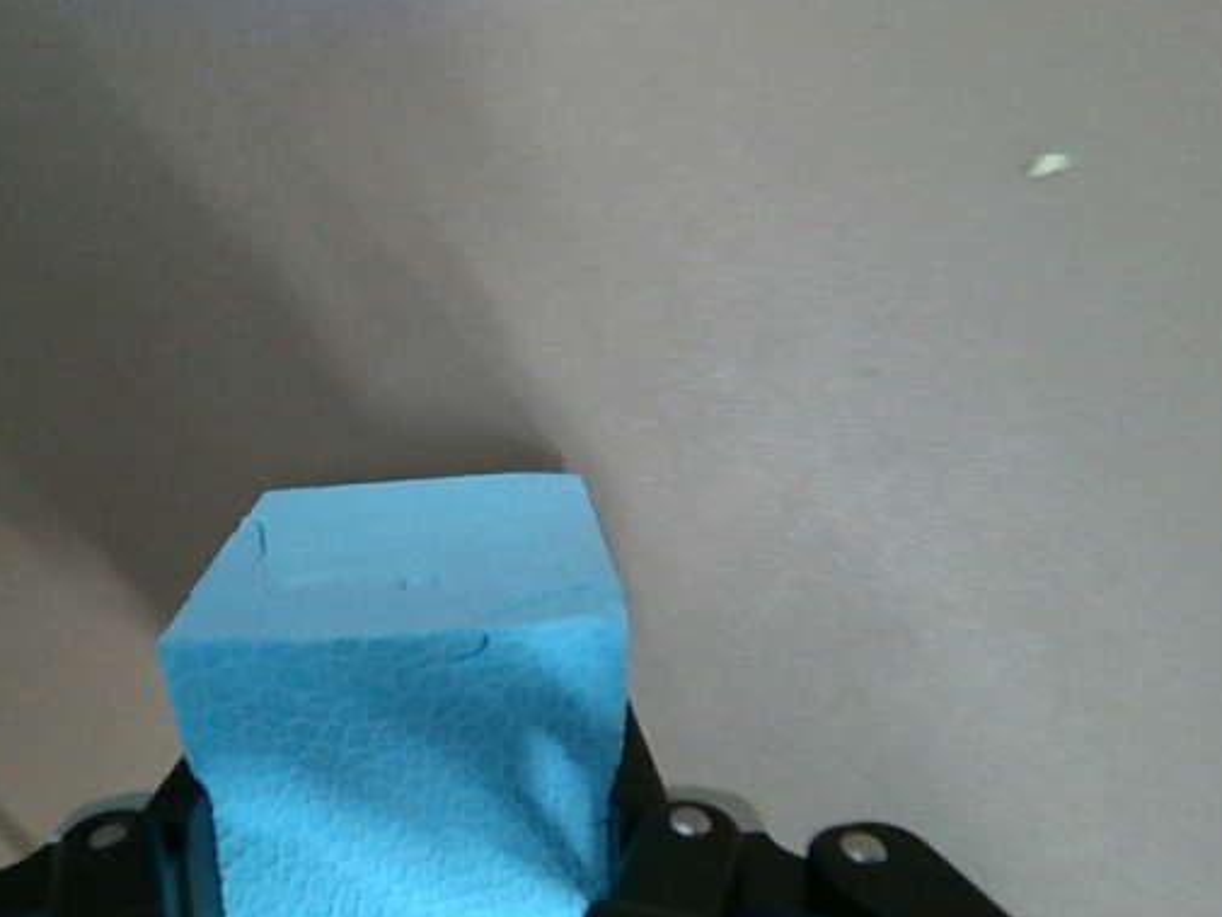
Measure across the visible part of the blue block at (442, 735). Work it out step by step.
Actual span ≈ 5.9 cm
Edges: (182, 735), (620, 735)
Apparent span = 620 − 182 = 438 px
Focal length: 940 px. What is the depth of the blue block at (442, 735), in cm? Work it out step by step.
Depth = focal length × actual span / apparent span = 940 × 5.9 / 438 = 12.7 cm
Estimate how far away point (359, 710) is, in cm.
12.6
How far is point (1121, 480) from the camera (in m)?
0.182
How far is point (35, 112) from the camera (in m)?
0.168
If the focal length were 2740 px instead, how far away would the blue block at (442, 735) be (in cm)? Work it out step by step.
Depth = focal length × actual span / apparent span = 2740 × 5.9 / 438 = 36.9 cm
